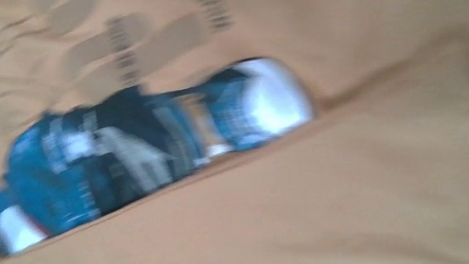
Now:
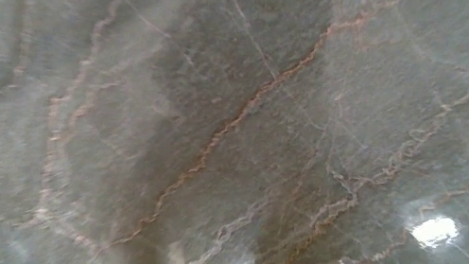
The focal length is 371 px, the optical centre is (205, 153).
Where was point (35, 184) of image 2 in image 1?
out of view
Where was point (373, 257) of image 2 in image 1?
out of view
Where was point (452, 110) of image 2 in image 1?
out of view
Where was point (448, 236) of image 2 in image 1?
out of view
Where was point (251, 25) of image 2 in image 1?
out of view
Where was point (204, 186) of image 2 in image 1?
out of view
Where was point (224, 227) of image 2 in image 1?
out of view
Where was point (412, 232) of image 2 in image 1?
out of view
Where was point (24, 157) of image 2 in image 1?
out of view
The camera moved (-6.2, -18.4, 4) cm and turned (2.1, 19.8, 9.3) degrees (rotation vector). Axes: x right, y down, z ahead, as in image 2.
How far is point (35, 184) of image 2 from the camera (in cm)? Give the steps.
Match in image 1: out of view, so can't triangulate
Depth by eye ≈ 9.6 cm
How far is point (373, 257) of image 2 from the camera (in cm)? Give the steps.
Match in image 1: out of view, so can't triangulate
Depth by eye ≈ 9.1 cm
